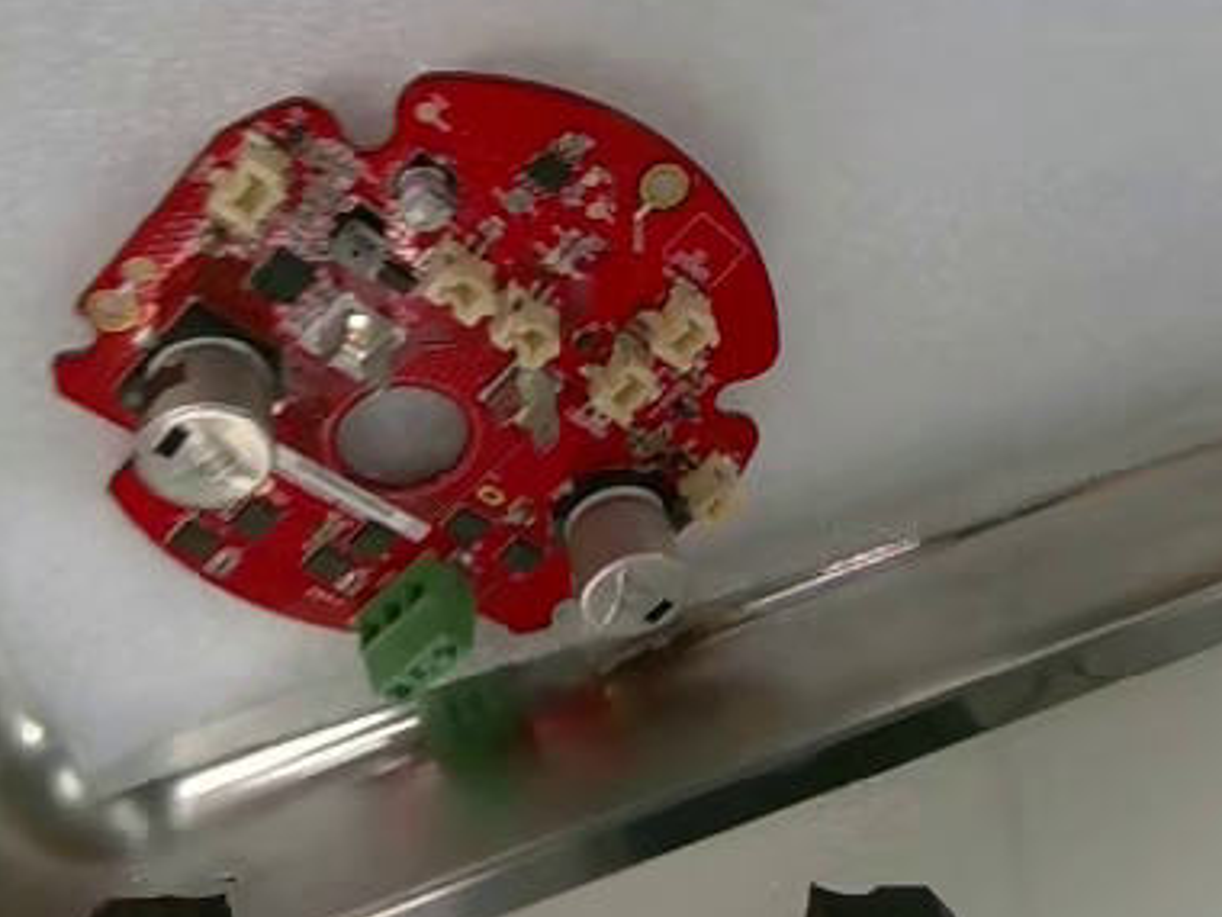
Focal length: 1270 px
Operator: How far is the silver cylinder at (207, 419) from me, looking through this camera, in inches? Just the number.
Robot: 6
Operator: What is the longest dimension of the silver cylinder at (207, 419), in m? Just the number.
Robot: 0.02
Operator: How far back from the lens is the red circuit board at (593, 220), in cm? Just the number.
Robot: 16
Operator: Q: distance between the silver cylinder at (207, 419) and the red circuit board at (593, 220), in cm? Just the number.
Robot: 5
